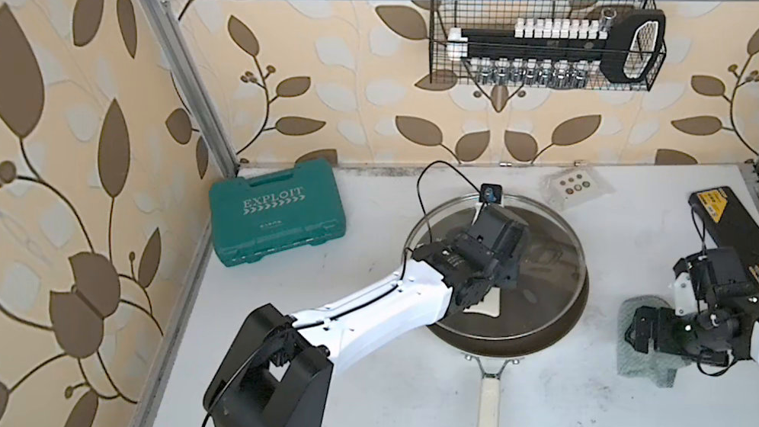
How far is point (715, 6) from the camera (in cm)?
97.7
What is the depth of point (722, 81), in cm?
109.8
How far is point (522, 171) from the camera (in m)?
1.226
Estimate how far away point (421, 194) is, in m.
0.722
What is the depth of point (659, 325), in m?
0.795
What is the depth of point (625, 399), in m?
0.905
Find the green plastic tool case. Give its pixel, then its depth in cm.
(261, 213), 108.5 cm
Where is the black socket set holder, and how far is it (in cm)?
(627, 45), 85.1 cm
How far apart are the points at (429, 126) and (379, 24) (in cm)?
24.8
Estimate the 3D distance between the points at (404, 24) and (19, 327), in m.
0.715
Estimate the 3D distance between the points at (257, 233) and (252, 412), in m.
0.622
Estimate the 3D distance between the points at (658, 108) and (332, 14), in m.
0.659
